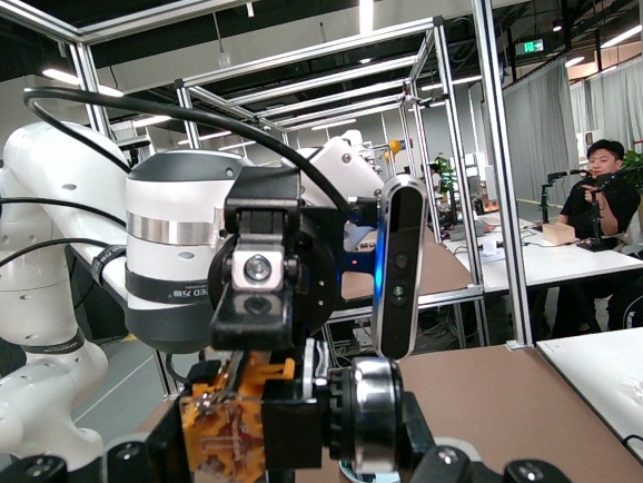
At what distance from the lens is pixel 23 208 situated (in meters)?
0.59

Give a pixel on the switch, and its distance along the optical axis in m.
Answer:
(224, 432), 0.122 m

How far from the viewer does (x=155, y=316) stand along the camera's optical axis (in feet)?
0.95

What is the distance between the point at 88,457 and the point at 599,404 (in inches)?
40.81

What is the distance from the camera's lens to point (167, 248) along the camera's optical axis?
28.4cm

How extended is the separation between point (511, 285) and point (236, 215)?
129.5 cm

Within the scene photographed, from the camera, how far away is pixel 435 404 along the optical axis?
1066 mm

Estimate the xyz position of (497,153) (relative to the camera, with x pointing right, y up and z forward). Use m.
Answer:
(0.511, 0.256, 1.239)

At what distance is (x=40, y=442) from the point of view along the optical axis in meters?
0.65

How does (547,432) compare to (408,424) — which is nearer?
(408,424)

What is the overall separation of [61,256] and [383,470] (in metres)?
0.71

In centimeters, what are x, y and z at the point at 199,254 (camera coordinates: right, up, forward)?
(-8.0, -0.9, 28.6)

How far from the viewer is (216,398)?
0.12 metres

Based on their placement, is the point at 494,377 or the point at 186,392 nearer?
the point at 186,392

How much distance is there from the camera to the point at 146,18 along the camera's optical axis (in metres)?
1.25

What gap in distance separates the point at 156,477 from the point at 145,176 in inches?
8.58

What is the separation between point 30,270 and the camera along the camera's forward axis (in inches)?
25.60

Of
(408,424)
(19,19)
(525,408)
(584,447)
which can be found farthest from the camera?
(19,19)
